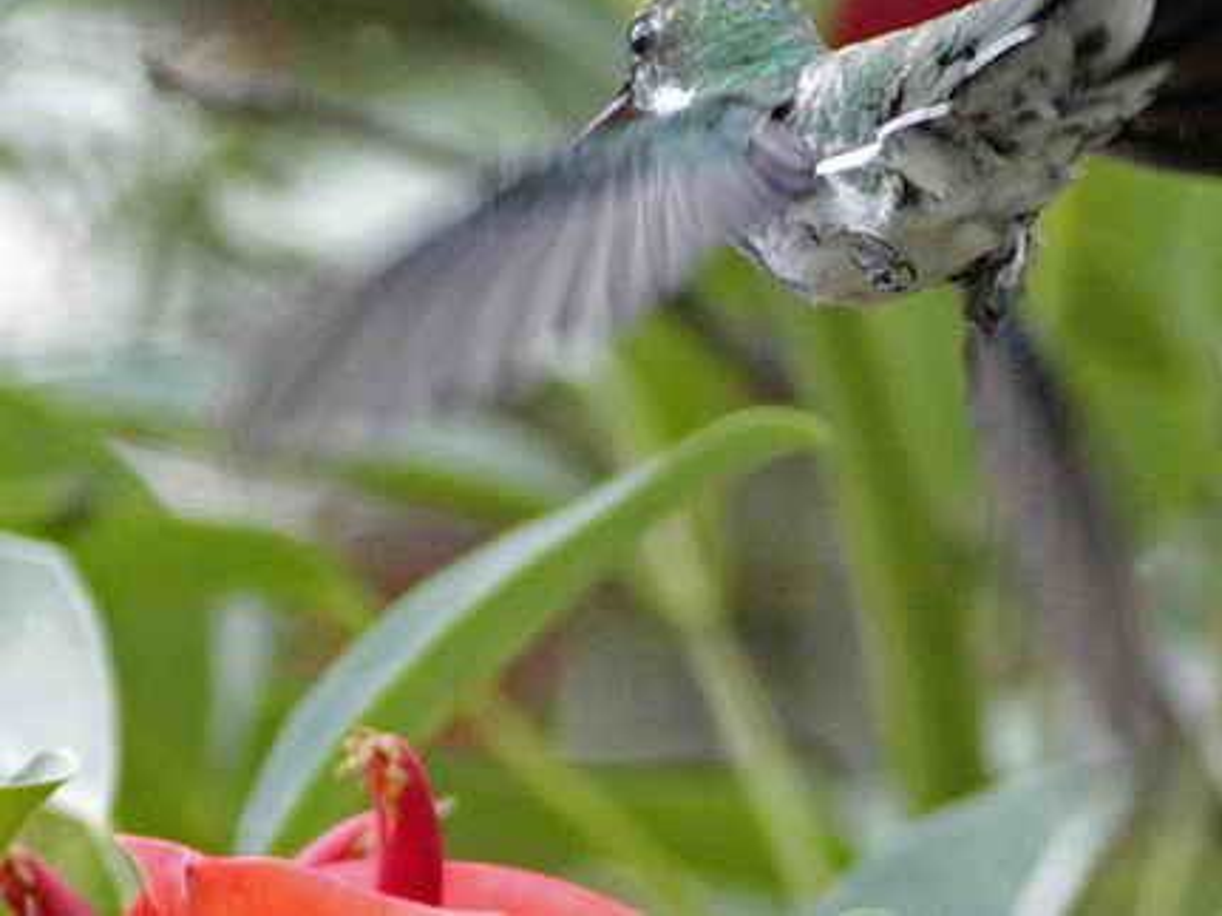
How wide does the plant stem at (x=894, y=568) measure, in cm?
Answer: 1.0
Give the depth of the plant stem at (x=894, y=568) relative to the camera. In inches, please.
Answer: 17.9
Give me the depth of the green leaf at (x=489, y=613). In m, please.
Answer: 0.373
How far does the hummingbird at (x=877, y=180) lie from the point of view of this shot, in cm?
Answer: 34.2
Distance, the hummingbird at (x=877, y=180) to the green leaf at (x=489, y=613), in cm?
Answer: 5.7
